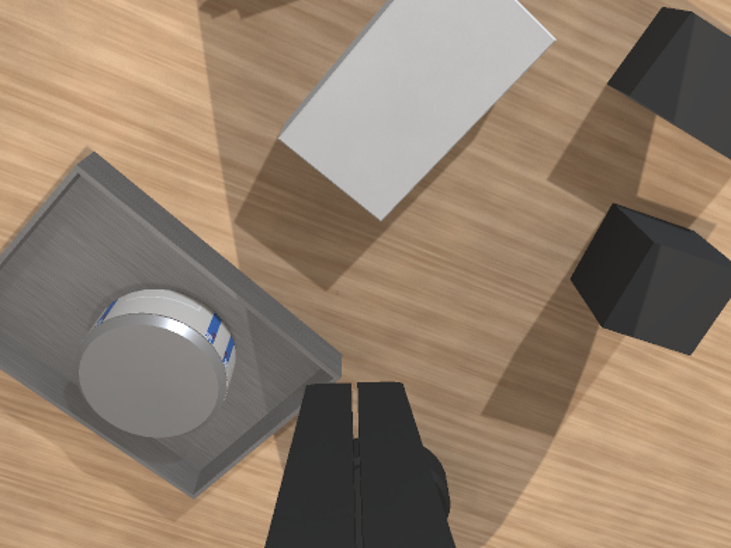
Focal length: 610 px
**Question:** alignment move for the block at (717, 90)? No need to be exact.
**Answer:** Move 7 inches to the right and 0 inches up.

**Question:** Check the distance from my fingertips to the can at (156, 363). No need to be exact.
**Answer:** approx 10 inches

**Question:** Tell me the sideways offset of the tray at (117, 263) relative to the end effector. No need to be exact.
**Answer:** From here, 5 inches to the left.

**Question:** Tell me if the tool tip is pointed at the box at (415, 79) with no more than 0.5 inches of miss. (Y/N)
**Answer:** N

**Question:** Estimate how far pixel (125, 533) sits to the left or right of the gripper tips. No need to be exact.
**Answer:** That's 6 inches to the left.

